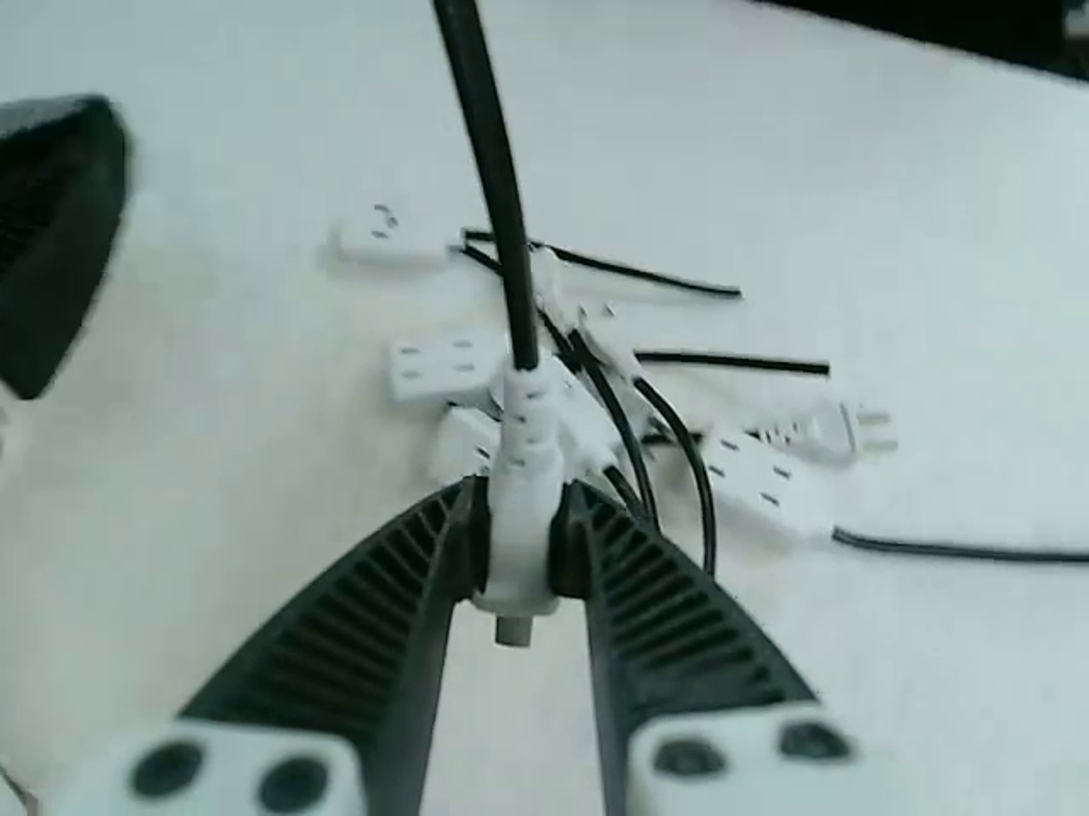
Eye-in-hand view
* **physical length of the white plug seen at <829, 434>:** 5.2 cm.
